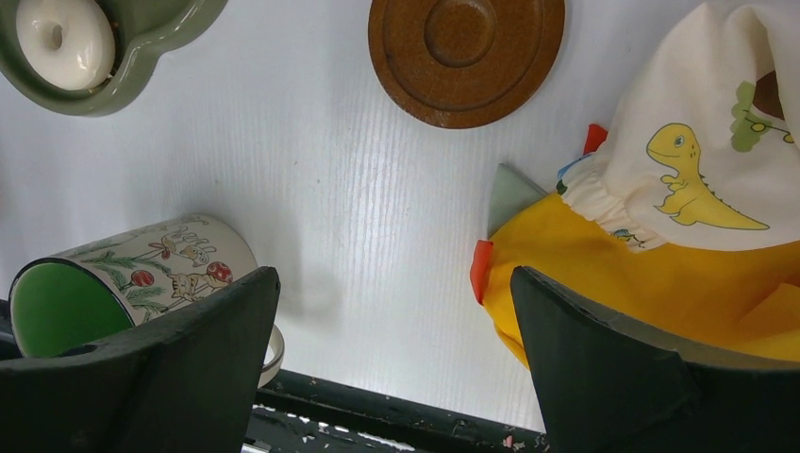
Question: After a quarter turn to the left, which edge would the mug handle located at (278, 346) be closer to, the top or bottom?
Answer: bottom

Question: To slide the mug handle toward the centre of the photo, which side of it should I push, right or left?
Answer: left

